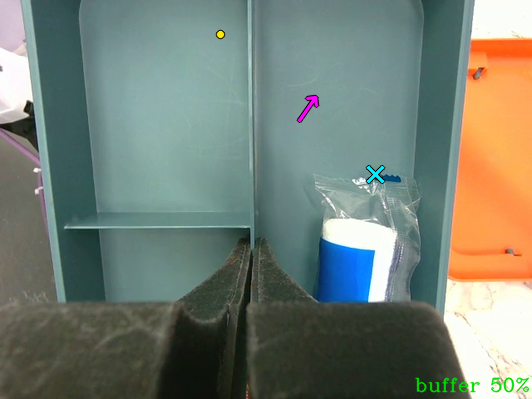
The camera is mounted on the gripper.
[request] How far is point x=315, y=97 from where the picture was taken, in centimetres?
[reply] 13.8 cm
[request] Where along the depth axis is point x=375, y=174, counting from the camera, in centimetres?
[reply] 14.3 cm
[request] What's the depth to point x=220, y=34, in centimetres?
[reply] 13.3 cm
